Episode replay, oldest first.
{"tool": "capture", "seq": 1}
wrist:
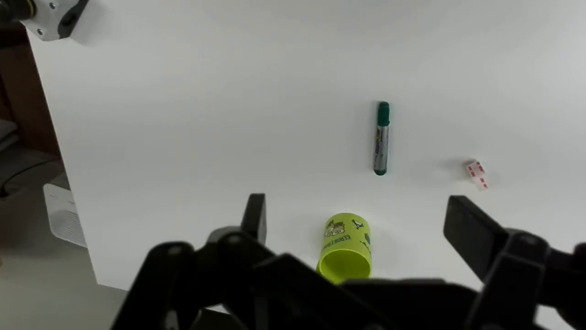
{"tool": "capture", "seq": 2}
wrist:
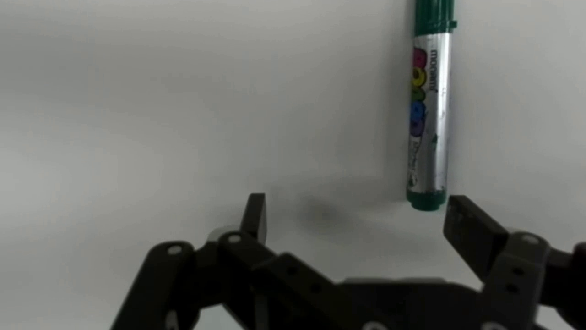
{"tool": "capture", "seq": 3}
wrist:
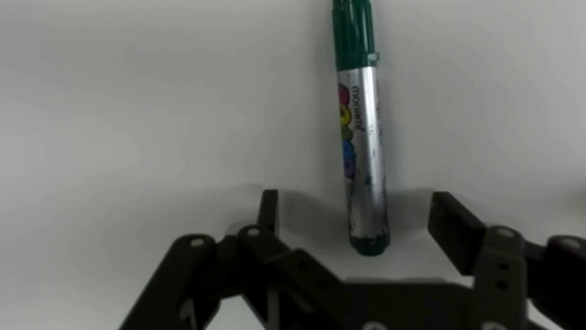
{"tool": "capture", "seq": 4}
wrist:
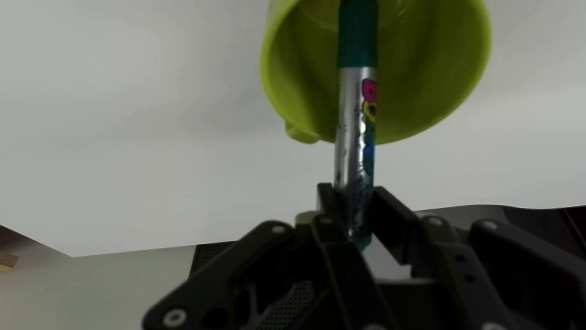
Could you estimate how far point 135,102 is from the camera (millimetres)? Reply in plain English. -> The depth is 286 mm.
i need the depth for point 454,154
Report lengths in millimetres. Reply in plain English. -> That's 318 mm.
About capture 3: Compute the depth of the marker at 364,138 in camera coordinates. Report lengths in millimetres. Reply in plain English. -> The depth is 145 mm.
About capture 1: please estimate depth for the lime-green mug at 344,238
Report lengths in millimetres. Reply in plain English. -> It's about 554 mm away.
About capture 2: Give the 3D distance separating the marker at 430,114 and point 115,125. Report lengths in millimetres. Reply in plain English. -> It's about 168 mm.
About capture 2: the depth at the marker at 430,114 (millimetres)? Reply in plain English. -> Depth: 160 mm.
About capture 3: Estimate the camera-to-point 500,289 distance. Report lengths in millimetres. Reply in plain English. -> That's 85 mm.
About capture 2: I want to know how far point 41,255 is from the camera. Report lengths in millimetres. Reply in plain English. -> Maybe 216 mm.
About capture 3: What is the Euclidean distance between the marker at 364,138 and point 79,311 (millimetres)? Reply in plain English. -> Somewhere around 194 mm.
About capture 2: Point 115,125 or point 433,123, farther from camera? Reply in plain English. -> The farther one is point 115,125.
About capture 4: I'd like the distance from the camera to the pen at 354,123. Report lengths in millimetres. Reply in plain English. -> Its depth is about 149 mm.
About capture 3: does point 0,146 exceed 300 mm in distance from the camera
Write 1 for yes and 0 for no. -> 0
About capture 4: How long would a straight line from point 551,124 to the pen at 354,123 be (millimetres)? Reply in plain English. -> About 229 mm, straight-line.
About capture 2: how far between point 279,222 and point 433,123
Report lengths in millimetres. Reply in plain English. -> Just about 100 mm.
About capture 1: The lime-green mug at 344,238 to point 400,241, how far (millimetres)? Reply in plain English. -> Looks like 133 mm.
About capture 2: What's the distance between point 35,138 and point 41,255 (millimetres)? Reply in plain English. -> Approximately 78 mm.
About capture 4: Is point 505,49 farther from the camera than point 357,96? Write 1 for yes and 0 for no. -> 1
